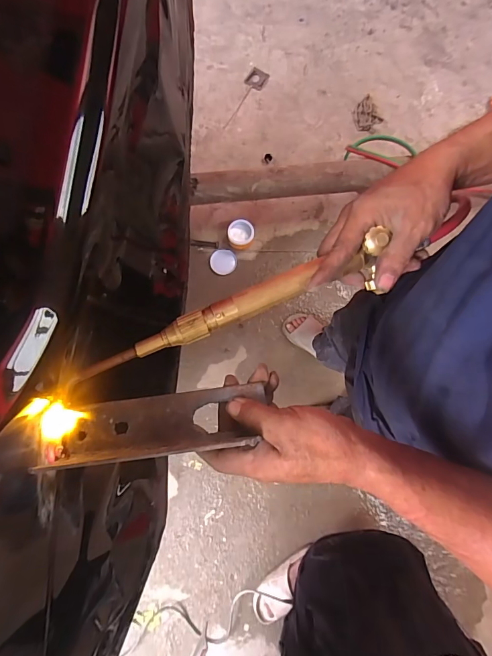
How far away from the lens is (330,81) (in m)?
1.634

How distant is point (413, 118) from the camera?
1597 mm

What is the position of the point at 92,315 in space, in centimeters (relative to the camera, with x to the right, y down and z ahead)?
(-17.5, -1.7, 42.8)

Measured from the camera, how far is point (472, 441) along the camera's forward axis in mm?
350

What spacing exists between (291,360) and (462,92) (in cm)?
145.1

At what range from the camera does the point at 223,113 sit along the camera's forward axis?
1.625 meters

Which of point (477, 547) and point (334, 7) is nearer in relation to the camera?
point (477, 547)

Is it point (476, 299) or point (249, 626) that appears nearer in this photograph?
point (476, 299)

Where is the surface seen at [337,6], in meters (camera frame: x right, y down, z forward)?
(0.439, -1.553, 1.686)

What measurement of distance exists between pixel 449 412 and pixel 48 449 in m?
0.380

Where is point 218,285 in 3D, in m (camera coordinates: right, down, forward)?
(-0.112, -0.177, 1.492)

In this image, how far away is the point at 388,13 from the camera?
169.4 centimetres

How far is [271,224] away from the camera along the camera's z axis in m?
1.518

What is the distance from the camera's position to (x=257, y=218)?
1517 millimetres

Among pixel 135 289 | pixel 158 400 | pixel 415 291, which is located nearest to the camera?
pixel 158 400

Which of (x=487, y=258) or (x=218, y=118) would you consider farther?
(x=218, y=118)

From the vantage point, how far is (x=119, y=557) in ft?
1.528

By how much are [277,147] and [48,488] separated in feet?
5.224

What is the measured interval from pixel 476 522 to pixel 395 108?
1.839 meters

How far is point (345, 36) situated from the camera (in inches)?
64.99

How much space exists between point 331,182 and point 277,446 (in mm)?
1241

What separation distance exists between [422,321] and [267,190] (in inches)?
42.34

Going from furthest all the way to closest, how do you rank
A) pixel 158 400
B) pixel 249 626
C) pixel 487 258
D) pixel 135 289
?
pixel 249 626 → pixel 135 289 → pixel 158 400 → pixel 487 258
